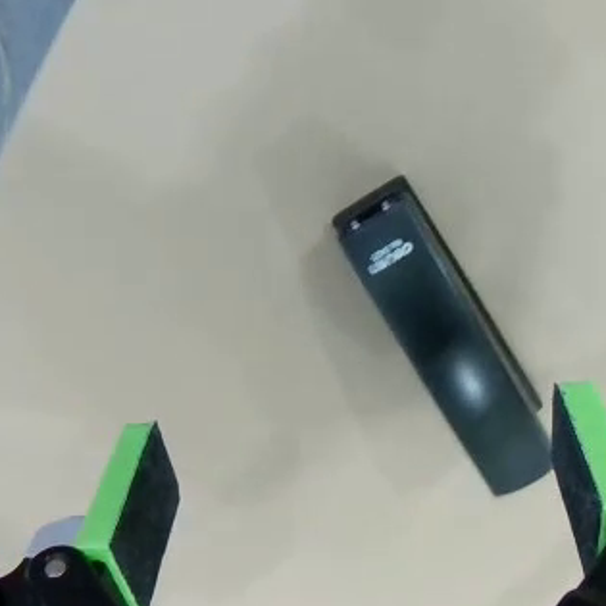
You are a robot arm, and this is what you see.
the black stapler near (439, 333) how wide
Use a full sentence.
The width across the black stapler near (439, 333) works out to 3.1cm.
